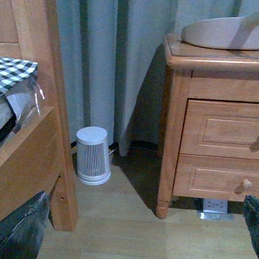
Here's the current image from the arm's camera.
Width across the white slatted canister near (92,156), please. Tell me briefly.
Close to 11.7 centimetres.
Could you estimate how far the white slatted canister near (92,156) is from the camera? Tell me briefly.
87.3 centimetres, roughly.
Tell me how long the white slatted canister near (92,156) is, end to end. Answer in a sentence.
I make the white slatted canister near (92,156) about 22.1 centimetres.
